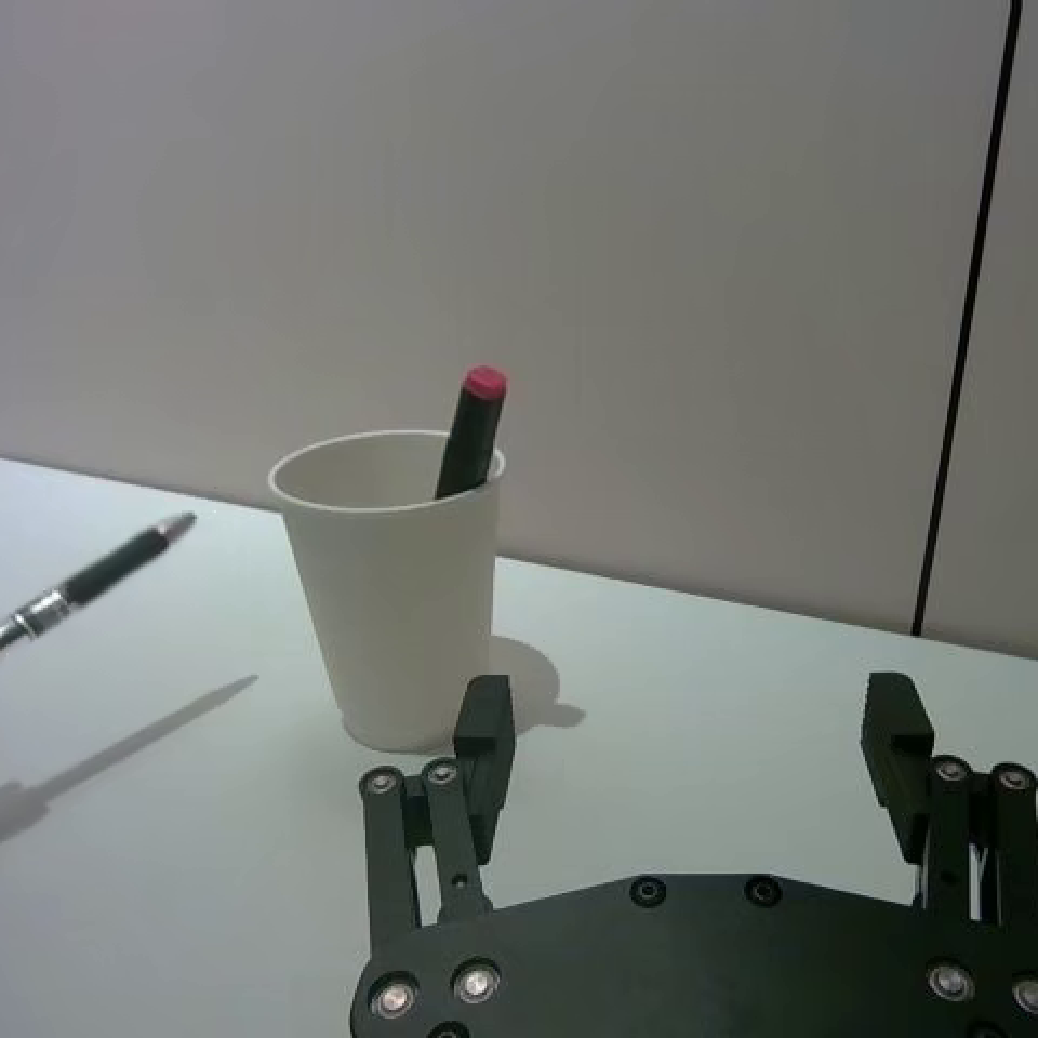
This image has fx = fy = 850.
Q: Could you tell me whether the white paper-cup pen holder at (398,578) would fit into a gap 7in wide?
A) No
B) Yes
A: B
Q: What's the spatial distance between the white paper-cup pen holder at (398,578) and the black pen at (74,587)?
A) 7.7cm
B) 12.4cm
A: B
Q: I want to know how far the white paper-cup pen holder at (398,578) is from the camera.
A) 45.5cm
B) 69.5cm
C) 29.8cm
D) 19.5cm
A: C
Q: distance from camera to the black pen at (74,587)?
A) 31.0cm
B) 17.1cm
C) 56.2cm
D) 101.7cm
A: A
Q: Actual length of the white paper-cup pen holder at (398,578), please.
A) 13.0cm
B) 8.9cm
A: A
